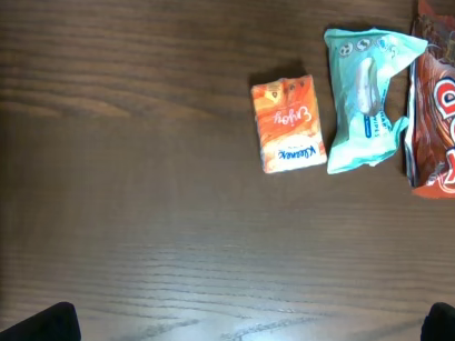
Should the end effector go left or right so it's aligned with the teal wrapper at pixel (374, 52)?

right

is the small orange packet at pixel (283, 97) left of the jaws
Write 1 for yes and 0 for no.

0

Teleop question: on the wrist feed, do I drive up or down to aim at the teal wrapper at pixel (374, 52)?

up

